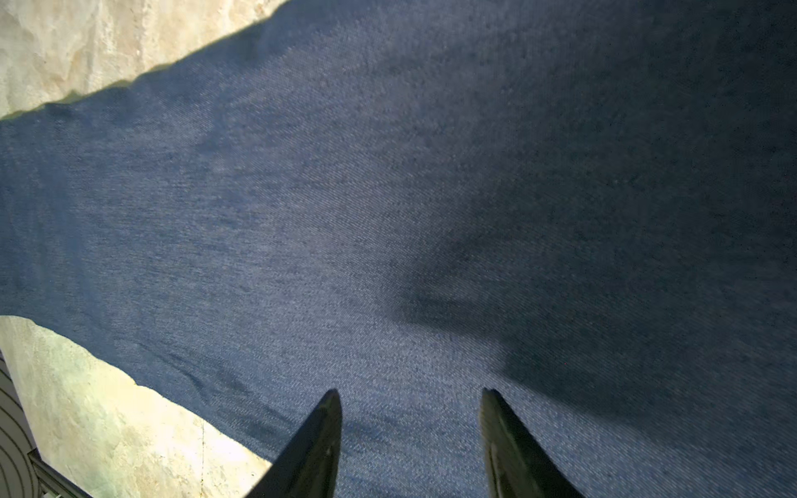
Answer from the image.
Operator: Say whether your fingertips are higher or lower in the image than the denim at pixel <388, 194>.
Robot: lower
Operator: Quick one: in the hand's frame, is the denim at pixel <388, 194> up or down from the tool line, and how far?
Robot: up: 5.7 centimetres
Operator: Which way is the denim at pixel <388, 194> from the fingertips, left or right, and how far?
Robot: left: 0.6 centimetres
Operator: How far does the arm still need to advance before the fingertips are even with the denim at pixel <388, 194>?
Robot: 3.8 centimetres
